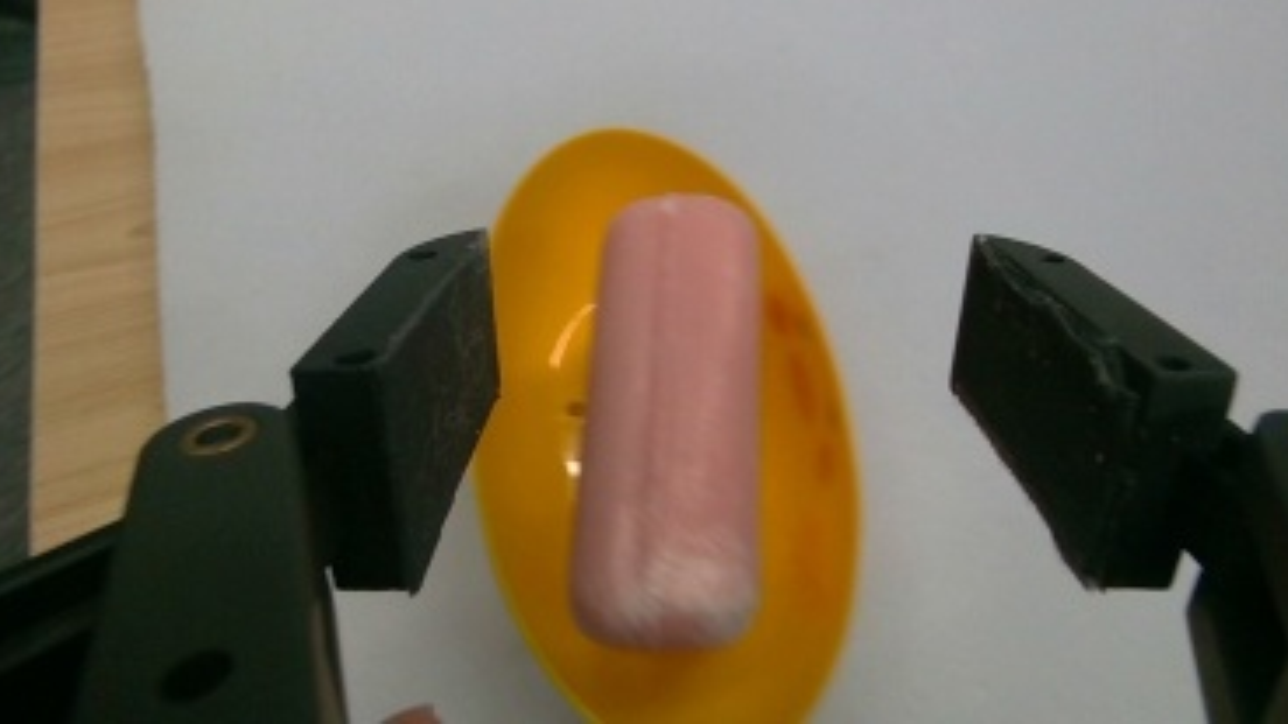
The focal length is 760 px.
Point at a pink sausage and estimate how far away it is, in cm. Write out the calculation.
Pixel: (670, 417)
Endpoints: (663, 649), (670, 194)
Size in pixels = sqrt((670 - 663)**2 + (649 - 194)**2) = 455 px
Actual size ~ 7.1 cm
Depth = focal length * actual size / size in pixels = 760 * 7.1 / 455 = 11.9 cm
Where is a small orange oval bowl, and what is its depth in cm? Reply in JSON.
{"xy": [803, 410], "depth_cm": 15.8}
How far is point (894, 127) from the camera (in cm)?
25.1
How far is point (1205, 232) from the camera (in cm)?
24.3
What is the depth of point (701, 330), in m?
0.12
